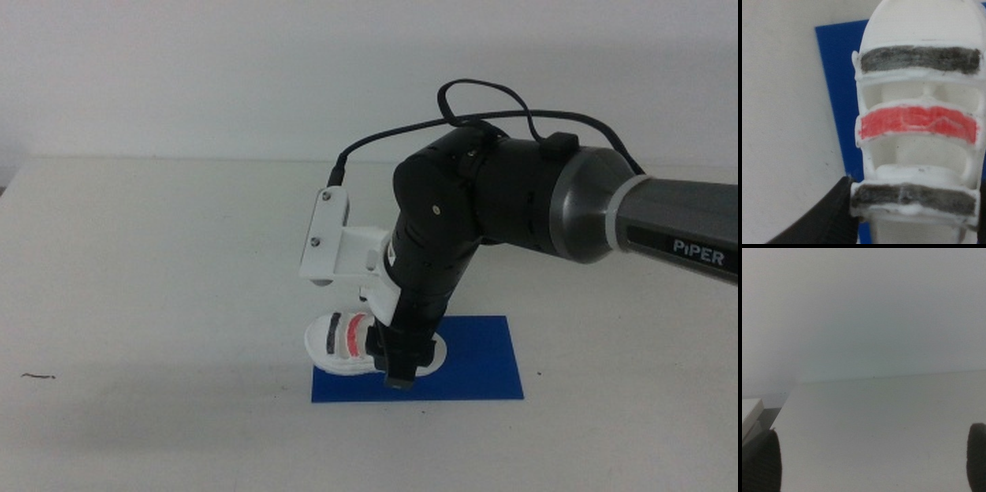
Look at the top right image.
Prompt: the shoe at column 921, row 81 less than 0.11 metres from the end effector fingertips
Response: Yes.

